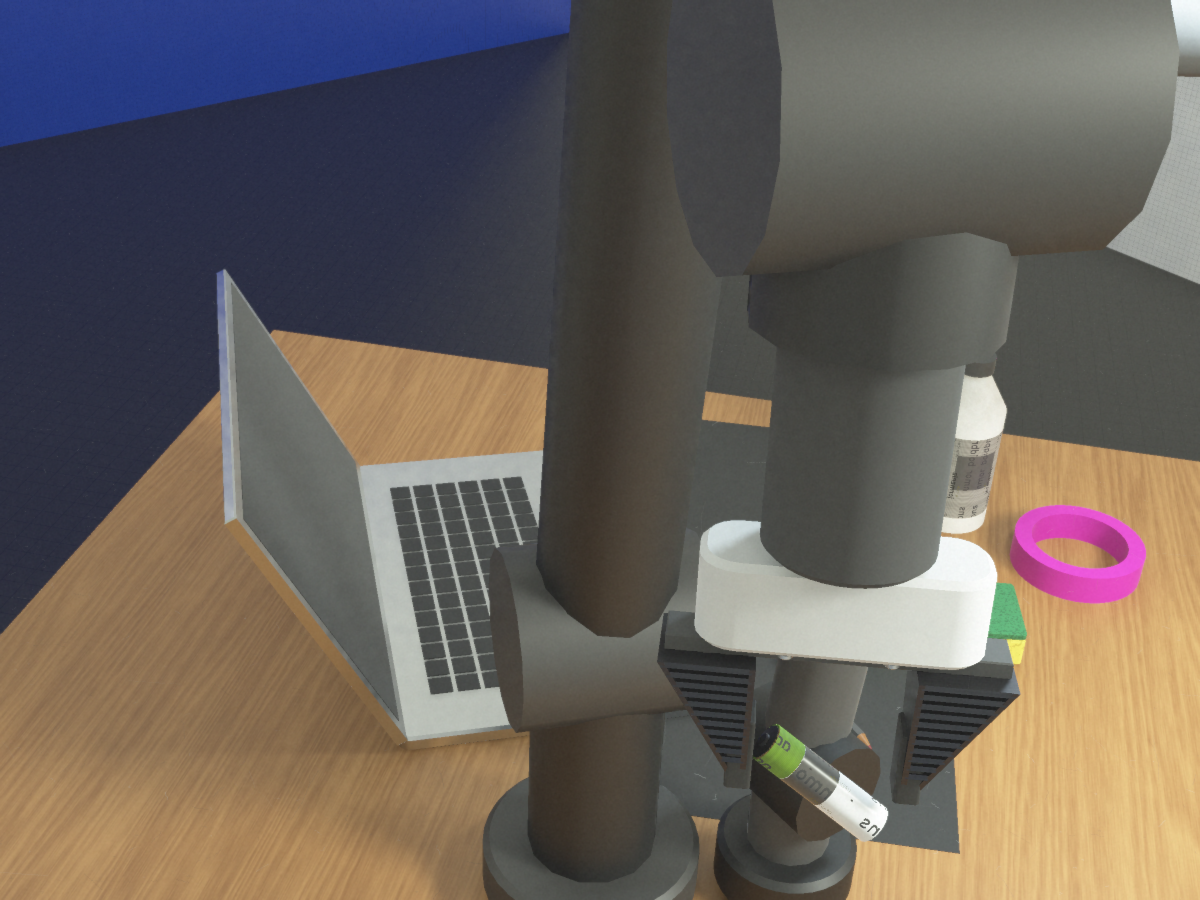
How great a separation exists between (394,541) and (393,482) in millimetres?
86

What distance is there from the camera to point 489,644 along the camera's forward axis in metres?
1.106

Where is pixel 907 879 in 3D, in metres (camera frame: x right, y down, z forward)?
(0.190, 0.266, 0.949)

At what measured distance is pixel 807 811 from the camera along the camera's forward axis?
86.0 centimetres

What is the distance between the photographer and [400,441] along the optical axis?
136.4 cm

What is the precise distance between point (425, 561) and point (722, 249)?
0.797 meters

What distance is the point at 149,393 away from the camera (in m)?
2.996

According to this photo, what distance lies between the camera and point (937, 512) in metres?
0.464

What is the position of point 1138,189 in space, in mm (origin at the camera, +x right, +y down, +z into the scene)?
(144, -69, 409)

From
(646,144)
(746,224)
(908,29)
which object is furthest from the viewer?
(646,144)

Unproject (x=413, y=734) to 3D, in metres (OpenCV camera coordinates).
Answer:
(-0.125, 0.190, 1.024)

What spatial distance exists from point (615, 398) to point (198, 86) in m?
3.974

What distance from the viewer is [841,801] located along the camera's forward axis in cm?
51.9

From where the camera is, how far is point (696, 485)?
4.334 ft

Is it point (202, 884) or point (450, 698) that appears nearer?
point (202, 884)

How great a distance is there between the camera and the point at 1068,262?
3.704 meters

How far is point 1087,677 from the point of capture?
3.682 feet

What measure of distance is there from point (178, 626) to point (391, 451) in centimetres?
28.4

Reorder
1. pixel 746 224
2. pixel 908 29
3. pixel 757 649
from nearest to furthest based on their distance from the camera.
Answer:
1. pixel 908 29
2. pixel 746 224
3. pixel 757 649

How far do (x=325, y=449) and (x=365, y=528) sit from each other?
0.229 ft

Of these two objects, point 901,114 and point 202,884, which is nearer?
point 901,114

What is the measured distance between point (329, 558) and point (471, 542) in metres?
0.180

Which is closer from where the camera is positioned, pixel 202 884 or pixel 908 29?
pixel 908 29
